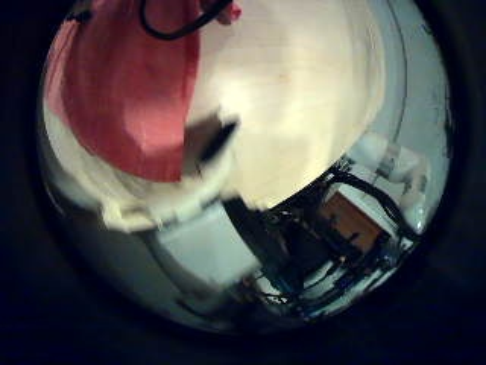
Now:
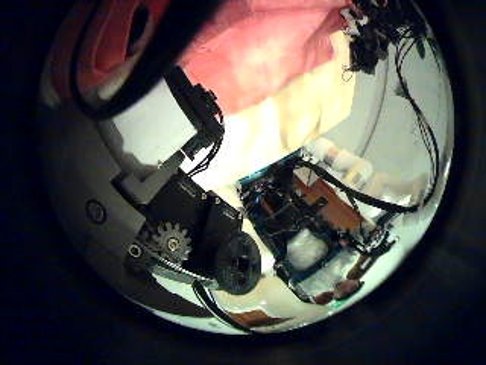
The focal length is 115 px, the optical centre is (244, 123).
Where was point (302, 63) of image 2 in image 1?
out of view
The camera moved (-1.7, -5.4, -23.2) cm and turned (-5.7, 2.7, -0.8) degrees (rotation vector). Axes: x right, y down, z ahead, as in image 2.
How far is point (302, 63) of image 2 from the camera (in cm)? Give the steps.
Same point in image 1: out of view, so can't triangulate
Depth ~ 27.3 cm
